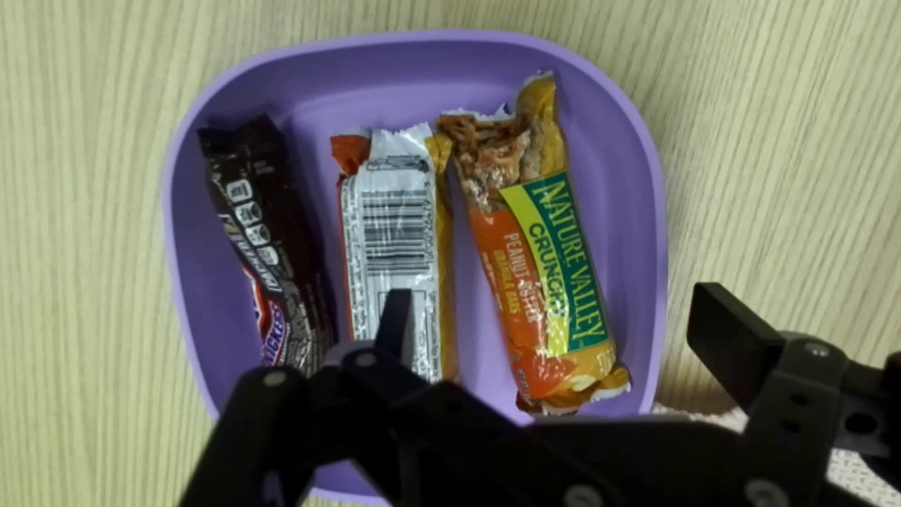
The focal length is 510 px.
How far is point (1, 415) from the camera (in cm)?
26.4
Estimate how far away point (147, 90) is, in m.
0.213
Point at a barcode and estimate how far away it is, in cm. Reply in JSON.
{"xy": [398, 232], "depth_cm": 18.6}
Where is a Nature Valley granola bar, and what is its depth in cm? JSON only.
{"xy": [549, 274], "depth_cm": 18.6}
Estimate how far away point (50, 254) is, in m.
0.237
